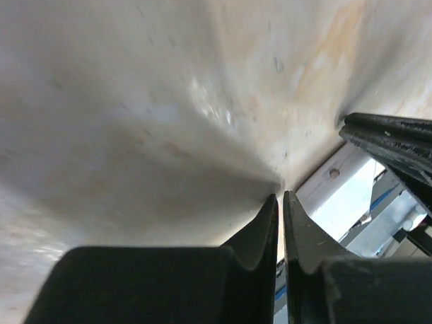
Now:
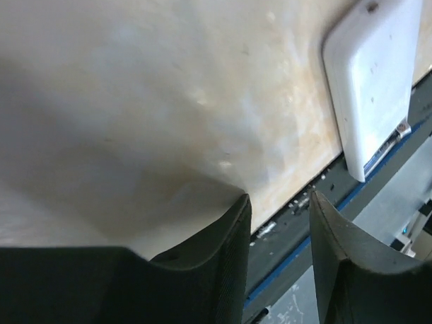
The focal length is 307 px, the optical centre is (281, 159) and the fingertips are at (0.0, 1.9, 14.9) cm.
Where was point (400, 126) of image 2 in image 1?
[362, 217]
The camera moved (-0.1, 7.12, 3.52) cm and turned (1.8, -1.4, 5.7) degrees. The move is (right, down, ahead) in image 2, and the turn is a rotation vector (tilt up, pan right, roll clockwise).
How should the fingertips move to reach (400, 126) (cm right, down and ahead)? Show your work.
Match in image 1: (362, 217)
Lens distortion: small
Corrected for the turn = (362, 217) rotated by (-1.8, 1.4, -5.7) degrees = (377, 219)
Parallax in y = 219 − 126 = 93 px
Pixels from centre = 219 − 159 = 60 px
Depth = (focal length × move down − pixels from centre × move ahead) ÷ parallax = (307 × 7.12 − 60 × 3.52) ÷ 93 = (2185.84 − 211.2) ÷ 93 = 1974.64 ÷ 93 = 21.2 cm
Right of the camera = (x − centre x) × depth ÷ focal length = (400 − 281) × 21.2 ÷ 307 = 8.2 cm
Down from the camera = (y − centre y) × depth ÷ focal length = (126 − 159) × 21.2 ÷ 307 = -2.3 cm
From the fingertips = (right, down, depth) − fingertips = (8.2, -2.3, 21.2) − (0.0, 1.9, 14.9) = (8.2, -4.2, 6.3) cm
Is that point where the fingertips would close? no
